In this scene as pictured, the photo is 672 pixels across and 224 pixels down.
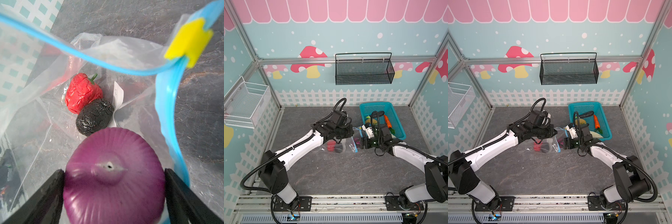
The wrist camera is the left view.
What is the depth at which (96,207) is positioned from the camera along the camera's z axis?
0.074 meters

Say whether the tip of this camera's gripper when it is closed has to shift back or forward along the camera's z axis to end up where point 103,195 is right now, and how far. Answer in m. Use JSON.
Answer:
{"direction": "back", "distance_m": 0.021}

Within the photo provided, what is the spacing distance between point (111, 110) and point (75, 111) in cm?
7.3

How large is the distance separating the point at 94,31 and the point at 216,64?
12.00 inches

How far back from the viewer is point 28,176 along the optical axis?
0.372m

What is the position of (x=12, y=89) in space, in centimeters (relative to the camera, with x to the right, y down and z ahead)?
(-45.9, -9.9, 58.5)

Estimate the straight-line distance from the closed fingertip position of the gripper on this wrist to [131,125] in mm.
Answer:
133

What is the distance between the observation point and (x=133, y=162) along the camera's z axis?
0.269 ft

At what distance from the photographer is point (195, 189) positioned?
0.155 m

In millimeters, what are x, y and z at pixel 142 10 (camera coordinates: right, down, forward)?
(67, -206, 263)

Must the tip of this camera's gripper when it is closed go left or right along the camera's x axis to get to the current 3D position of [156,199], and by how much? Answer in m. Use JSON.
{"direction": "right", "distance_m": 0.026}

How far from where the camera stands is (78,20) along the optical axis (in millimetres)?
415

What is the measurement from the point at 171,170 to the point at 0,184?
49.3 centimetres

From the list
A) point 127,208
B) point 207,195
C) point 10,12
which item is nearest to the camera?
point 127,208

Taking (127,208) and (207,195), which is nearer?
(127,208)

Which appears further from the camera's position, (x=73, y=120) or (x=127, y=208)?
(x=73, y=120)

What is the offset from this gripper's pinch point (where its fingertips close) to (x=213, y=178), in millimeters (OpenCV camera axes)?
(119, 27, 52)

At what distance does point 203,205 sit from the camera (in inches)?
2.57

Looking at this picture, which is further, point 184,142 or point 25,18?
point 25,18

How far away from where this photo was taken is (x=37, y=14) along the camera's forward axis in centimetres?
55.0

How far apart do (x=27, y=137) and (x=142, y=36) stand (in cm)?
44.9

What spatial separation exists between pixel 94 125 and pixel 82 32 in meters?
0.304

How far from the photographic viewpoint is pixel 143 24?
25.4 cm

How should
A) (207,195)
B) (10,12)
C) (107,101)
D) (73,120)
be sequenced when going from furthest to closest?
1. (10,12)
2. (73,120)
3. (107,101)
4. (207,195)

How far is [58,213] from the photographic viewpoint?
0.085m

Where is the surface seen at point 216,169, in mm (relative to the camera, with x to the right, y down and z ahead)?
(123, 63, 148)

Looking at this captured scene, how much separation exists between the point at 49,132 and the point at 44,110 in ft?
0.279
